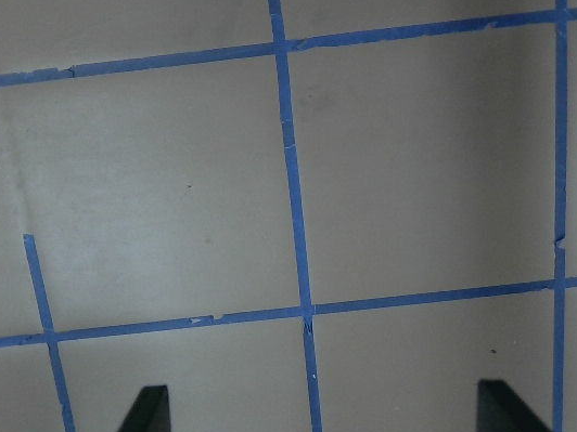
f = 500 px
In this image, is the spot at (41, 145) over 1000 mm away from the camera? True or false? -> false
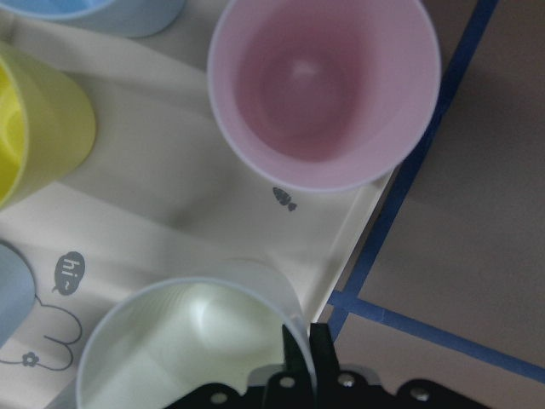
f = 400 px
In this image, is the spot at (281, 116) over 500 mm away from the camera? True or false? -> false
